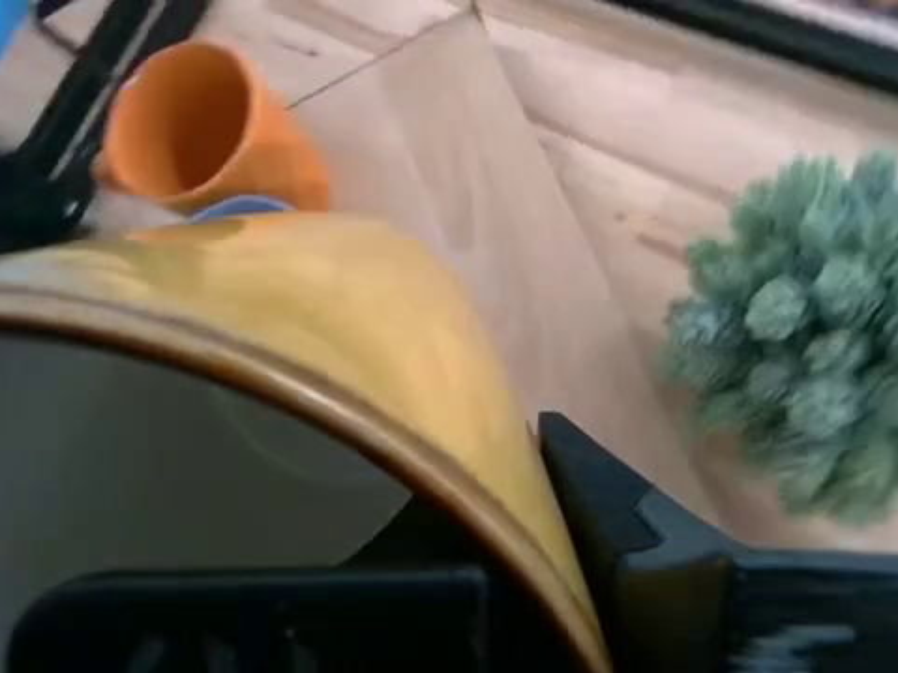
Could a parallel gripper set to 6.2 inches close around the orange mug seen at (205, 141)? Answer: Yep.
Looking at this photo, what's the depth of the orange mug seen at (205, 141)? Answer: Its depth is about 35.2 centimeters.
